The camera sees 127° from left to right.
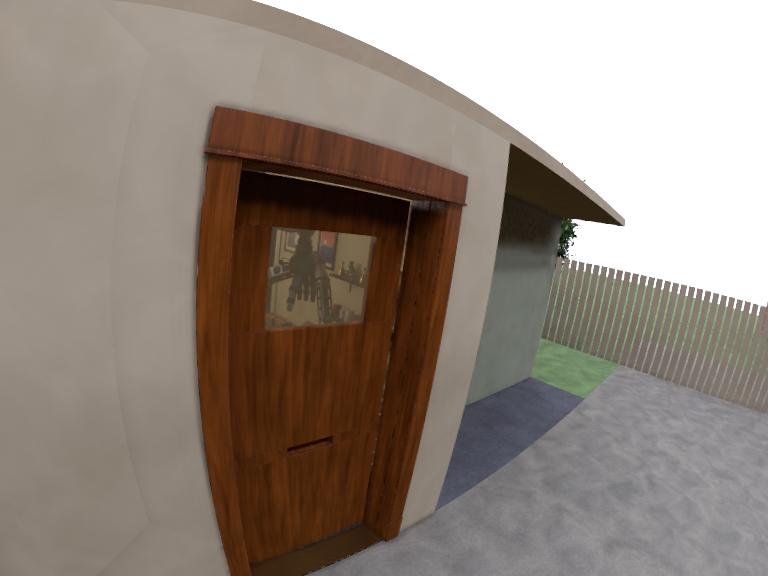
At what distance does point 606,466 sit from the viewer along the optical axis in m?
2.657

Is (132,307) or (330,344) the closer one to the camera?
(132,307)

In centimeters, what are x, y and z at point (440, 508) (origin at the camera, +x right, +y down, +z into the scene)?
(41.5, 161.8, 217.5)

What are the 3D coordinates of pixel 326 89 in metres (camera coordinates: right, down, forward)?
(-0.191, -0.658, 1.014)

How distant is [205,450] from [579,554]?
243.0 centimetres

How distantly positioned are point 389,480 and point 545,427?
8.275 ft

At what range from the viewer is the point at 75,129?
0.577 m

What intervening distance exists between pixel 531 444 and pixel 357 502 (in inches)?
82.57

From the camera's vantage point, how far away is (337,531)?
1.830m

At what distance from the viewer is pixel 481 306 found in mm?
1839

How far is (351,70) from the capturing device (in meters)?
1.049

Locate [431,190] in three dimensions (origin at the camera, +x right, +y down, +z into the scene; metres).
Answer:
(0.195, -0.400, 1.380)

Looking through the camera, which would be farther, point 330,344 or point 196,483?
point 330,344

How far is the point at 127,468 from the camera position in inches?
32.33

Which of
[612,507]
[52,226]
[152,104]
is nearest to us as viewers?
[52,226]

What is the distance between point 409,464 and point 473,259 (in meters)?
1.152

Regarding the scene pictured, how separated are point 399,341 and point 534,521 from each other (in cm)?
183.3

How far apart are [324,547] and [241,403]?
121.7cm

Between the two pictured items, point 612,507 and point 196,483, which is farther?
point 612,507

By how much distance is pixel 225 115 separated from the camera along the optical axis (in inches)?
32.29

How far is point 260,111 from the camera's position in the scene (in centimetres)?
90.2

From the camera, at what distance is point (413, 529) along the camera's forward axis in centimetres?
194.7

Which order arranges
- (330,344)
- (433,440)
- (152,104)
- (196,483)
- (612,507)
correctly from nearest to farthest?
1. (152,104)
2. (196,483)
3. (330,344)
4. (433,440)
5. (612,507)
